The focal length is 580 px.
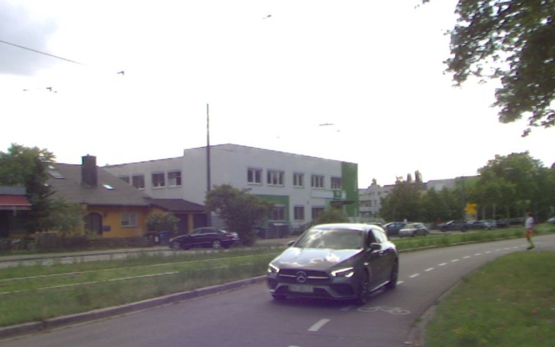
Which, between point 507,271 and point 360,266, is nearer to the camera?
point 360,266

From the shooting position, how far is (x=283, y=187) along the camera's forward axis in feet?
218

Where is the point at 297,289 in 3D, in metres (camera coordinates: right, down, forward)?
(0.35, 2.04, 10.51)

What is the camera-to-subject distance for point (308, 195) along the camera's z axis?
233 feet

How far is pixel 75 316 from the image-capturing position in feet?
27.5

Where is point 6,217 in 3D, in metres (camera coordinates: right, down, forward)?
(-18.27, 2.82, 37.45)

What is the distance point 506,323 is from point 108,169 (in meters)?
65.1

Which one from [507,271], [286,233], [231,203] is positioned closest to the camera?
[507,271]

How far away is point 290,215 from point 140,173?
58.6 ft

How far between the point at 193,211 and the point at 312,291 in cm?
4395

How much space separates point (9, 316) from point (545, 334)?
734 centimetres

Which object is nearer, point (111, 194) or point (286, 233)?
point (111, 194)

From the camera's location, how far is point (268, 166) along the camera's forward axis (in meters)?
64.3

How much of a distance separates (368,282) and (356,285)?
1.97 feet

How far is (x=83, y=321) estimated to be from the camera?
846 centimetres

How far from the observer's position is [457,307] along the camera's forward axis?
31.7ft

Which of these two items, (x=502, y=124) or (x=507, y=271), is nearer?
(x=507, y=271)

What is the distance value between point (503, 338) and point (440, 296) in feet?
17.4

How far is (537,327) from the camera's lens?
8.02m

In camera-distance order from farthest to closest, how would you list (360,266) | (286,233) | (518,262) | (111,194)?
(286,233) → (111,194) → (518,262) → (360,266)

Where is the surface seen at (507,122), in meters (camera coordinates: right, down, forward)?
(8.87, -1.85, 23.69)

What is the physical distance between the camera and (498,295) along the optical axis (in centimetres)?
1117

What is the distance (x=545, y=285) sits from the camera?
1256 cm
